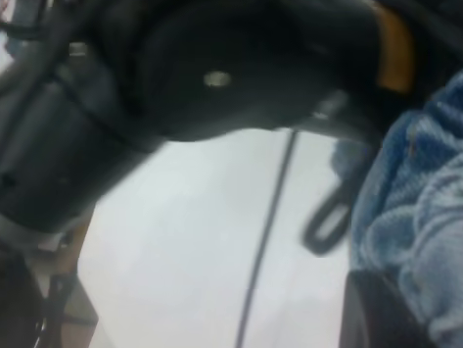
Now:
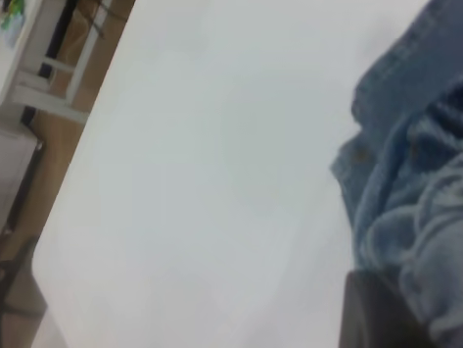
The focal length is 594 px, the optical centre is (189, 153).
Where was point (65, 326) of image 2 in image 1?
[105, 326]
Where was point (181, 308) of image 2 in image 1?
[204, 301]
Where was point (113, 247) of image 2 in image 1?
[144, 250]
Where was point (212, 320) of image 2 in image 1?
[231, 310]
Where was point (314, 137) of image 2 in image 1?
[313, 137]
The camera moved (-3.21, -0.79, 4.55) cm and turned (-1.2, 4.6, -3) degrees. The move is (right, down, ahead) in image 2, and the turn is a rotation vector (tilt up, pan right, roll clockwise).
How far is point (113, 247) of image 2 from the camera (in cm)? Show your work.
Match in image 1: (144, 250)
Lens distortion: small
Without the rotation = (144, 250) rotated by (1.2, -4.6, 3) degrees = (91, 234)
Parallax in x = 91 - 113 = -22 px
Pixels from centre = 91 - 189 = -98 px
Depth = (focal length * move right - pixels from centre * move ahead) / parallax = (594 * (-3.21) - (-98) * 4.55) / (-22) = (-1906.74 - (-445.9)) / (-22) = -1460.84 / (-22) = 66.4 cm
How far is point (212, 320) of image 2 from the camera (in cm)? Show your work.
Match in image 1: (231, 310)
Lens distortion: small
Without the rotation = (231, 310) rotated by (1.2, -4.6, 3) degrees = (175, 297)
Parallax in x = 175 - 212 = -37 px
Pixels from centre = 175 - 189 = -14 px
Depth = (focal length * move right - pixels from centre * move ahead) / parallax = (594 * (-3.21) - (-14) * 4.55) / (-37) = (-1906.74 - (-63.7)) / (-37) = -1843.04 / (-37) = 49.8 cm
